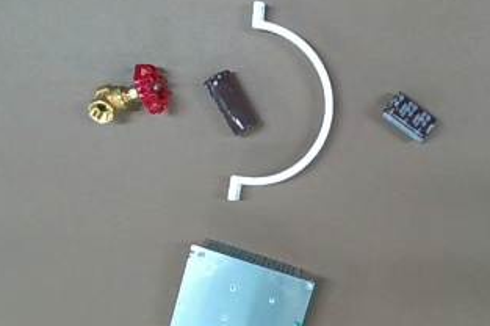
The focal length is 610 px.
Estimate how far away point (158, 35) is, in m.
0.62
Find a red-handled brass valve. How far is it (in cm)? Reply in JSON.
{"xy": [147, 88], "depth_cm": 58.5}
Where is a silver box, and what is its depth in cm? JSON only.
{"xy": [241, 303], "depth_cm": 62.0}
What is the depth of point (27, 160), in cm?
65.2
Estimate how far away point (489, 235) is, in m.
0.63
